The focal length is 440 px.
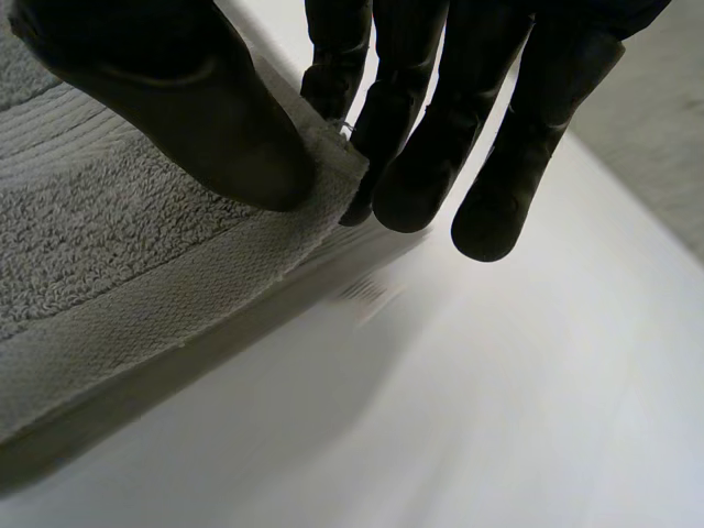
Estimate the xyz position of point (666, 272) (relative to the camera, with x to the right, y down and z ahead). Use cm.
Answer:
(34.3, 1.3, 46.3)

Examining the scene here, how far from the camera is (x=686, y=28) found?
1.481ft

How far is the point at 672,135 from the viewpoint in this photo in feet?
1.621

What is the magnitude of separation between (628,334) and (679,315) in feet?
0.346

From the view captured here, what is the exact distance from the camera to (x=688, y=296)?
1.504ft

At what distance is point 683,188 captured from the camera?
50.7 cm

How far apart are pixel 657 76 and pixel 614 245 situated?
0.212 m

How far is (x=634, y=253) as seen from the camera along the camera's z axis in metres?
0.450

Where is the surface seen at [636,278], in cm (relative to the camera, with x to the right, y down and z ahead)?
(28.4, 1.8, 42.3)

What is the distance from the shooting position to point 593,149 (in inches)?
21.63

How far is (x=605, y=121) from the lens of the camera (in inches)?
20.86

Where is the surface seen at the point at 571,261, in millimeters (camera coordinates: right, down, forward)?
(200, 1, 387)

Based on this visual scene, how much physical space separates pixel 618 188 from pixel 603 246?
147mm

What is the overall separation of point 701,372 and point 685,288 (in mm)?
107

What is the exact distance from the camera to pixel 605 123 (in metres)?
0.531

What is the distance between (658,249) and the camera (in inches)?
19.05
